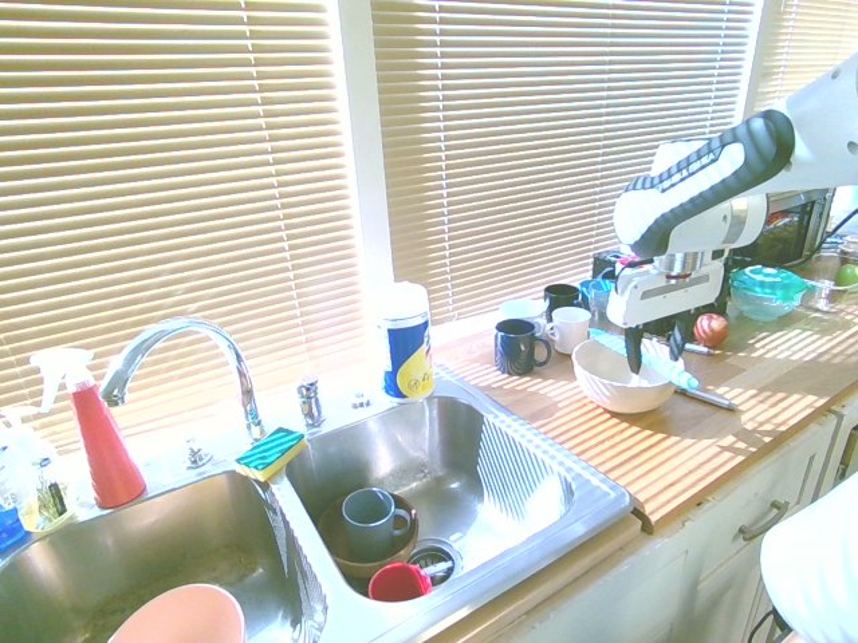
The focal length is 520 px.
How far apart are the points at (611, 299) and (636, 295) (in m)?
0.033
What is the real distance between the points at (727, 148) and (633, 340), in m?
0.364
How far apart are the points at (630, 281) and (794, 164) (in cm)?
30.1
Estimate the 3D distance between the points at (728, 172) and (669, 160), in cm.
21.3
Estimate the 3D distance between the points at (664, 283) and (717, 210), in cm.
17.1
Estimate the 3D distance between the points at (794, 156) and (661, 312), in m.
0.362
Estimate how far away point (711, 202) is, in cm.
51.9
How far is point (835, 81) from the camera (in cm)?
41.9
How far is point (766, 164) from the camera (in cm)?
45.6
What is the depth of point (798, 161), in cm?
44.4
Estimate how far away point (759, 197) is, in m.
0.610
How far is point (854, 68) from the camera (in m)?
0.405
